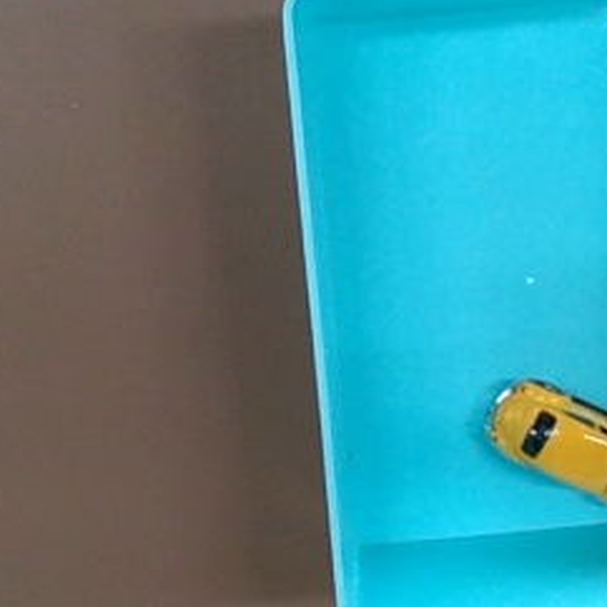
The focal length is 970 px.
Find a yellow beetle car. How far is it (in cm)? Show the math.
Position in the image: (580, 447)
Edge pixels: (561, 481), (595, 408)
Span in pixels = √((595 - 561)² + (481 - 408)²) = 81 px
Physical span ≈ 4.4 cm
Distance from the camera = focal length · physical span / span in pixels = 970 · 4.4 / 81 = 52.7 cm
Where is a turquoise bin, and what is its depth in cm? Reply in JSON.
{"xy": [555, 174], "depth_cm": 52.7}
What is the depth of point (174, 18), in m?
0.51
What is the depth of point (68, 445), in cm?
56.0
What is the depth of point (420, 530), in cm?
57.8
